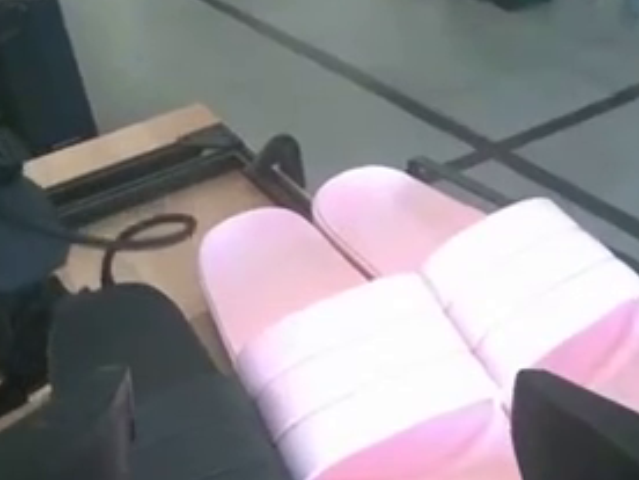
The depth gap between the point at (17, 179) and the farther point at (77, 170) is 48.0 cm.
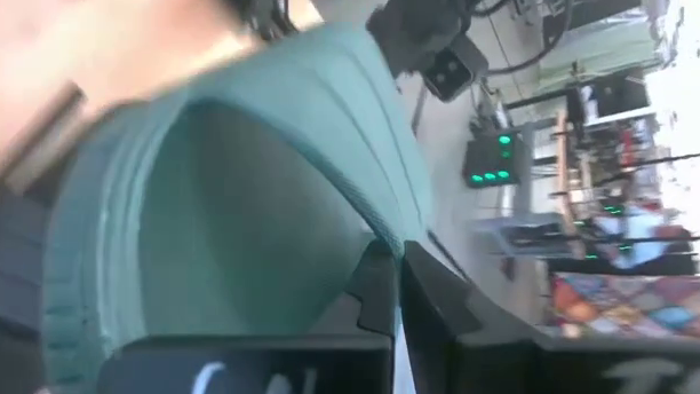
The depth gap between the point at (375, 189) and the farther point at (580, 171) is 370.6 cm.
